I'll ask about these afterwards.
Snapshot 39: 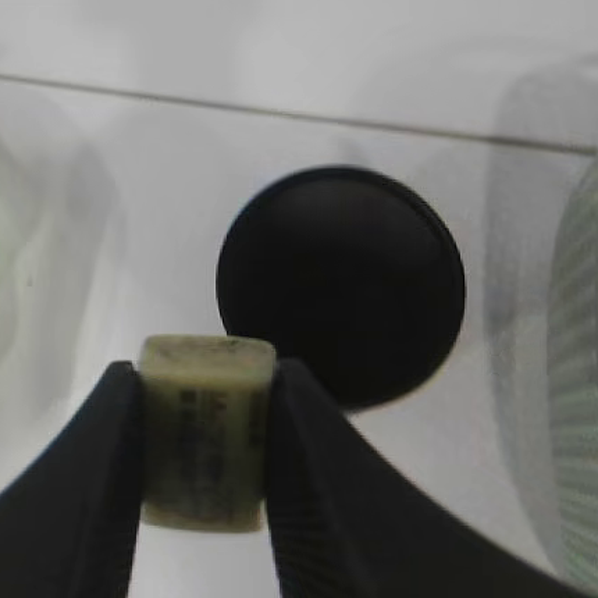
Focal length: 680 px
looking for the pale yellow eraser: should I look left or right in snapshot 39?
Left.
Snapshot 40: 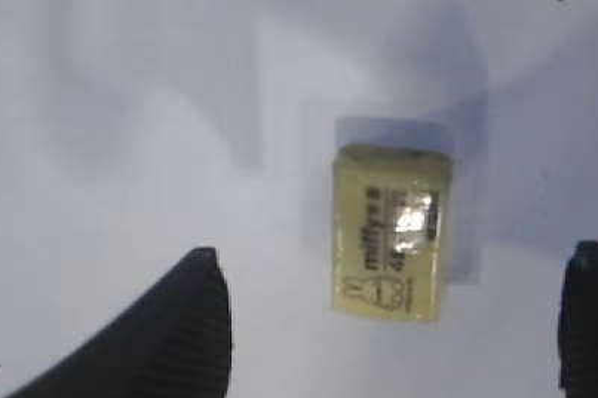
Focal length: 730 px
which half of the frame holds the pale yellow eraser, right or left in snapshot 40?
Right.
